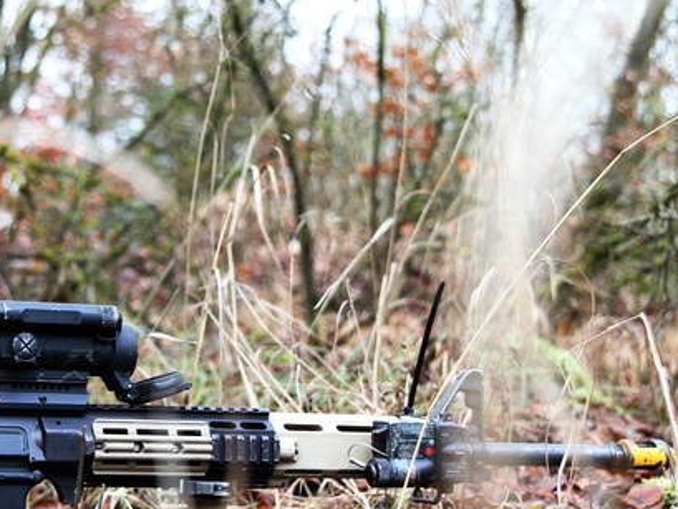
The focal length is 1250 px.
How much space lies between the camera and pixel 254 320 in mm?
4542

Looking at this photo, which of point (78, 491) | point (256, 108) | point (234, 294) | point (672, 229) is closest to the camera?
point (78, 491)

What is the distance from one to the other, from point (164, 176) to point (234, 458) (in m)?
4.57

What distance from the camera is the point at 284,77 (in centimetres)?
590

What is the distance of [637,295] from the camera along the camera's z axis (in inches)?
272

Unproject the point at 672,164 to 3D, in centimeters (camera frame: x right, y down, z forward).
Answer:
(174, -47, 694)

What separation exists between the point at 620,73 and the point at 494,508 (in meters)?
4.62

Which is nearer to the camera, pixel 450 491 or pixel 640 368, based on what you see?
pixel 450 491

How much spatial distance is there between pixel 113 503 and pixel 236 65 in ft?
7.21

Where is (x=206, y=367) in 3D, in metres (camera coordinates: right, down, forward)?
(-0.53, 0.45, 4.98)

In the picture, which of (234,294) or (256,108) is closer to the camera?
(234,294)

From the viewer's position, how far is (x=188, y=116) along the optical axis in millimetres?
8356

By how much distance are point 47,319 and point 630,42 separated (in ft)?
18.1

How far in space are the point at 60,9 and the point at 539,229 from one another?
3258 millimetres

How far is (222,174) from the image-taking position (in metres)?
5.15

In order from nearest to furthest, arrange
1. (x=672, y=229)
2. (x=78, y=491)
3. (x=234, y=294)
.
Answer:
(x=78, y=491) → (x=234, y=294) → (x=672, y=229)

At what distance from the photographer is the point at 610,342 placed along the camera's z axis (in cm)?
574

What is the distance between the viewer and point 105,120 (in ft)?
40.3

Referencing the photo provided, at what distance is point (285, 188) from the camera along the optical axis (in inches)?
238

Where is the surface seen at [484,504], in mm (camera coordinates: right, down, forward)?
(432, 755, 3865)

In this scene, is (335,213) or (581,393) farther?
(335,213)

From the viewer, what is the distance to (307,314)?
578cm

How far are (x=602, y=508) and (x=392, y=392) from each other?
2.73ft
